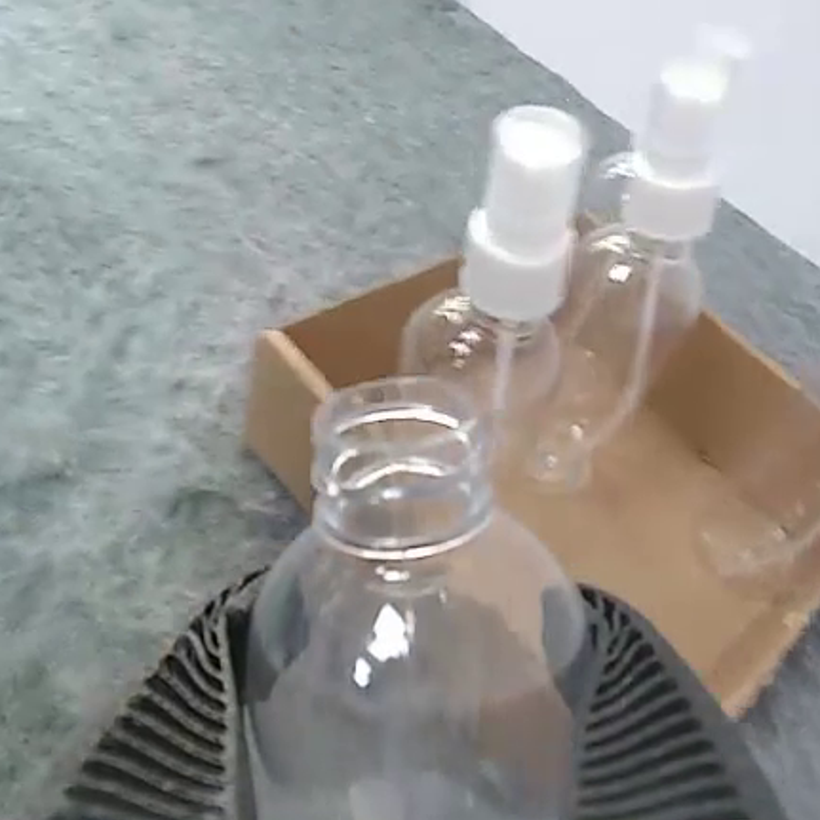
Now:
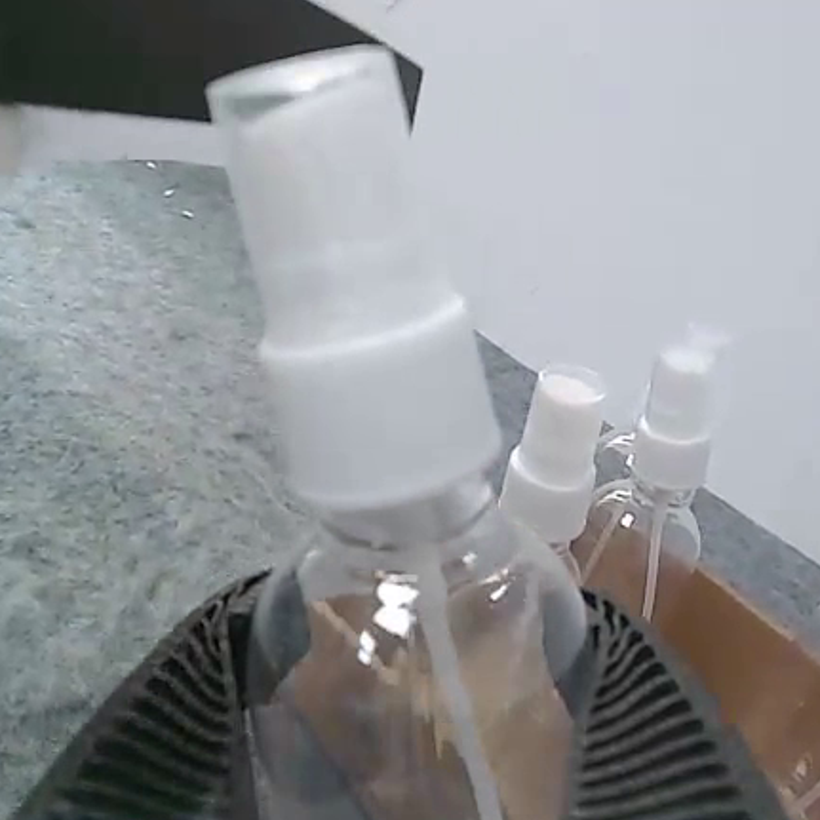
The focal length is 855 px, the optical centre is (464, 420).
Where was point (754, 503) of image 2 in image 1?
[777, 215]
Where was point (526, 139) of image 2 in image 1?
out of view
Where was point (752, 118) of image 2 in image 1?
out of view
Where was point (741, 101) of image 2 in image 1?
out of view
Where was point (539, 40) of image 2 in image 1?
out of view
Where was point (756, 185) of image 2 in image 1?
out of view
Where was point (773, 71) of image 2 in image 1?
out of view
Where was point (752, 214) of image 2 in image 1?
out of view
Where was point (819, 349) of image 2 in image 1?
out of view
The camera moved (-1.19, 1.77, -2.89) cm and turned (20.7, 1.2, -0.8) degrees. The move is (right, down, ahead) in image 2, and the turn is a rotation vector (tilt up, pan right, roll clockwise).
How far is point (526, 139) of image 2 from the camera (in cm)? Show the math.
Same point in image 1: out of view, so can't triangulate
Depth ≈ 61.6 cm
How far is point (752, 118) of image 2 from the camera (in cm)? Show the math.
Same point in image 1: out of view, so can't triangulate
Depth ≈ 51.9 cm
